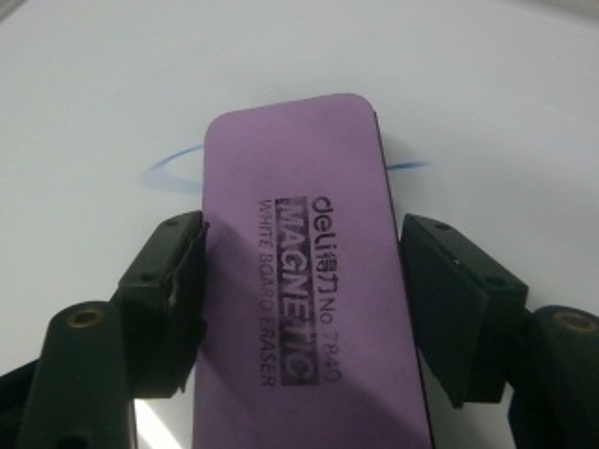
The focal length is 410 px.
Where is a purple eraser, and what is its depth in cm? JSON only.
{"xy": [309, 380], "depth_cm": 7.8}
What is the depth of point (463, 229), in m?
0.12
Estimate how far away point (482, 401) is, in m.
0.07
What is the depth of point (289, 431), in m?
0.07
